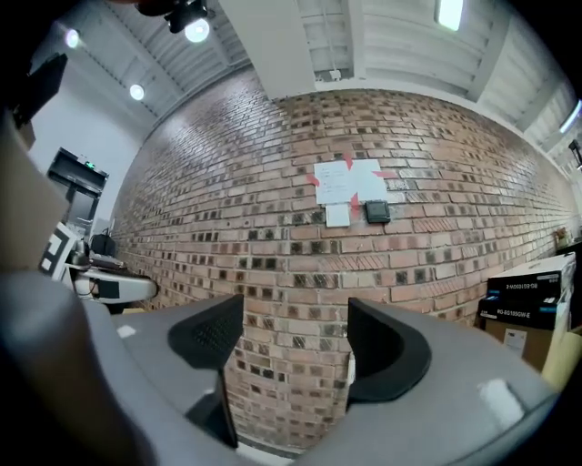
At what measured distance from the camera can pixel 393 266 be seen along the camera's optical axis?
41.7 centimetres

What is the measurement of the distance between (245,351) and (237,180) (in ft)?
2.776

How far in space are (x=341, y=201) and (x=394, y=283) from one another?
1.195 ft

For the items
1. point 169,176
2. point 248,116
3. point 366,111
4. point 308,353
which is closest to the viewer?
point 308,353

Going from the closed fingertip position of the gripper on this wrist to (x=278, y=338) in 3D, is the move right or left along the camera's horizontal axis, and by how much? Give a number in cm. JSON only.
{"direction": "left", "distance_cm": 4.5}

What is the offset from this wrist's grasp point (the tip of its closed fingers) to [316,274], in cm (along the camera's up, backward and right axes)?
(-10.2, -37.8, 9.7)

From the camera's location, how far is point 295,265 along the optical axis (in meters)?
0.514

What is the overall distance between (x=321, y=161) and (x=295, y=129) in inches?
12.43

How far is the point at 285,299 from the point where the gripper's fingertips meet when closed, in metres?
0.435

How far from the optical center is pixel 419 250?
400mm

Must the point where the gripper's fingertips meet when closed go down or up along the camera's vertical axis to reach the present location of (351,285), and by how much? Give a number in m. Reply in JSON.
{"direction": "down", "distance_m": 0.134}

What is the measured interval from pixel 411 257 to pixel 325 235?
1.104 ft

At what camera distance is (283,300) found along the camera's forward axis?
49.2 centimetres

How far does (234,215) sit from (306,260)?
0.418m

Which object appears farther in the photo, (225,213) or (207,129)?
(207,129)

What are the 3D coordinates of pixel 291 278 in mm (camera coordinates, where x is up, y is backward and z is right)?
(-178, -505, -2)

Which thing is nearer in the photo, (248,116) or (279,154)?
(279,154)

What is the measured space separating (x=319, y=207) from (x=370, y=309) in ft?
1.664

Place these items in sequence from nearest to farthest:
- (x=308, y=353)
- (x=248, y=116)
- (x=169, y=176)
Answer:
(x=308, y=353)
(x=248, y=116)
(x=169, y=176)

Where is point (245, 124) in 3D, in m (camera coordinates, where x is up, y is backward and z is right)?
(0.827, -0.872, -0.361)

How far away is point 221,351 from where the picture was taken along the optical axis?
5.6cm

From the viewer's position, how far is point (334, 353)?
15.37 inches

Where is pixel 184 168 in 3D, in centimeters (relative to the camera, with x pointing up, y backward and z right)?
(55.3, -96.7, -94.7)

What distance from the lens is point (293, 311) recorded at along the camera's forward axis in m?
0.471

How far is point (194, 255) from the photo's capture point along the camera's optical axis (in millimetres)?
671

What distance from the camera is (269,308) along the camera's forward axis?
19.52 inches

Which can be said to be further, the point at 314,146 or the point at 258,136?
the point at 258,136
